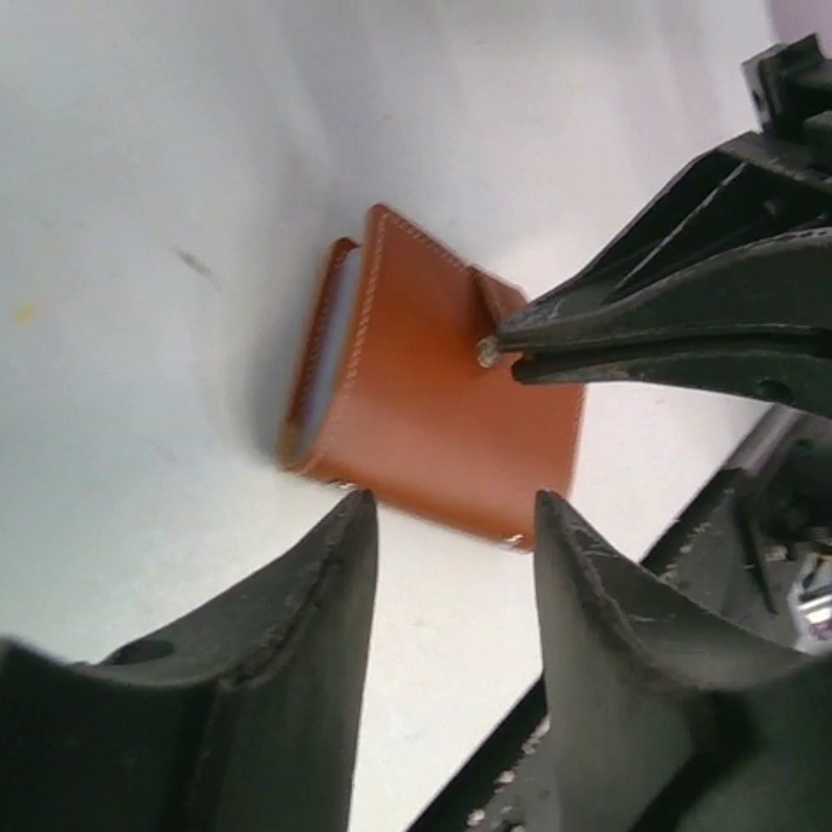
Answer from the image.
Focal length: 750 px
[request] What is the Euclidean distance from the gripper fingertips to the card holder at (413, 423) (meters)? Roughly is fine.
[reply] about 0.06 meters
